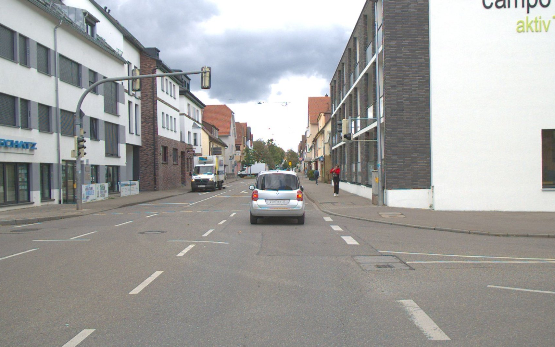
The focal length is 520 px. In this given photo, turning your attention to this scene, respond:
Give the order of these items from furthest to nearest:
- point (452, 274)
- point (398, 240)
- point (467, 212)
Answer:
point (467, 212), point (398, 240), point (452, 274)

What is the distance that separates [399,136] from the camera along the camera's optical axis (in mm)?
20926

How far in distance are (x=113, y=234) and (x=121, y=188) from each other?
20849mm

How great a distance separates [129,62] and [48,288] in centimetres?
3506

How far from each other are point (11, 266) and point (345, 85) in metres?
32.7

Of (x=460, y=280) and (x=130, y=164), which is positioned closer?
(x=460, y=280)

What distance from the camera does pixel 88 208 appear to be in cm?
2443

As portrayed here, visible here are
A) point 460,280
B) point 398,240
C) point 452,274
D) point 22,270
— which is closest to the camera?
point 460,280

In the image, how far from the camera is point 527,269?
8076mm

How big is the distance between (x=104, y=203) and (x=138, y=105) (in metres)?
16.0

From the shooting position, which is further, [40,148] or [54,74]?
[54,74]

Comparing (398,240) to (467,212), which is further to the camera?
(467,212)

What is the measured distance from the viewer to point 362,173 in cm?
2893

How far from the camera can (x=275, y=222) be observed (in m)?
16.1

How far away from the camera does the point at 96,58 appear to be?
3291 centimetres

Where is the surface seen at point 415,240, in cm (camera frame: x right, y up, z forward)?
(320, -147, 1205)

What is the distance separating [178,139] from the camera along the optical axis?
50.9 metres

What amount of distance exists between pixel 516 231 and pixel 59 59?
2362 cm

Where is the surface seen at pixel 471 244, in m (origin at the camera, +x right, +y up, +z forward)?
(4.24, -1.48, 11.37)

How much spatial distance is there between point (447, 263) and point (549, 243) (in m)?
4.51

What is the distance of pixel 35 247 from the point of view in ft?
37.7

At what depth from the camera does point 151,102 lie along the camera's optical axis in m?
42.9

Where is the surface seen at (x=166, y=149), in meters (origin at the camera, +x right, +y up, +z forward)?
(-9.79, 2.01, 46.53)
